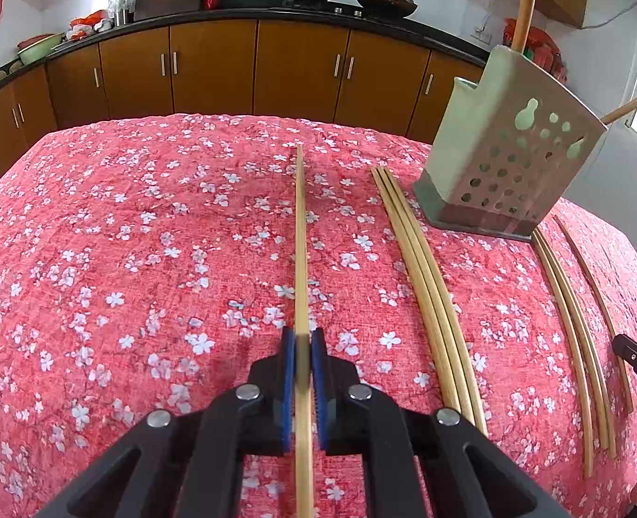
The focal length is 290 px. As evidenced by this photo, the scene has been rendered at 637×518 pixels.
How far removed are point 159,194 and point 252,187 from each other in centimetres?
6.9

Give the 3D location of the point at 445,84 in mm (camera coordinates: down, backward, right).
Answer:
(-828, -1077, 612)

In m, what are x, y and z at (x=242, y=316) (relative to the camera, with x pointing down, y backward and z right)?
(0.027, -0.131, -0.036)

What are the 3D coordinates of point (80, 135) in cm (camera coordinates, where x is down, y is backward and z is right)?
(-15.3, -23.0, -28.2)

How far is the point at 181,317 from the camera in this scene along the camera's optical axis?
4.87 inches

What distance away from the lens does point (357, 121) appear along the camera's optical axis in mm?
1240

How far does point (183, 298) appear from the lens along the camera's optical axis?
13.1 cm

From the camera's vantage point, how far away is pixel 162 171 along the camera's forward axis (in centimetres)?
19.7

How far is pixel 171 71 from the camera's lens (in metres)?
0.930

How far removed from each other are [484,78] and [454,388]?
0.576 ft

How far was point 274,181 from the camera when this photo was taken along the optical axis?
20.6 centimetres

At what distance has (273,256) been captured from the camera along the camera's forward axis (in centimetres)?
16.0

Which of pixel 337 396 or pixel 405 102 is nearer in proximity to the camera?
pixel 337 396

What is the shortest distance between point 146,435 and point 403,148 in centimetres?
30.4

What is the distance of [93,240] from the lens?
14.3cm

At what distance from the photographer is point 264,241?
16.6 cm

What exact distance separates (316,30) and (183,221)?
3.817 ft

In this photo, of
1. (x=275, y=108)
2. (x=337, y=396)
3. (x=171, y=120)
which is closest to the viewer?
(x=337, y=396)

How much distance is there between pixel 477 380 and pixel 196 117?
341mm

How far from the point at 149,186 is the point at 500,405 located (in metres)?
0.272

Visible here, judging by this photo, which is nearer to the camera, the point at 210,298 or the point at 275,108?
the point at 210,298

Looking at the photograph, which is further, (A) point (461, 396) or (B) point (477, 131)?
(B) point (477, 131)

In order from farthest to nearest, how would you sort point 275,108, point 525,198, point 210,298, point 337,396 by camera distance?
1. point 275,108
2. point 525,198
3. point 210,298
4. point 337,396
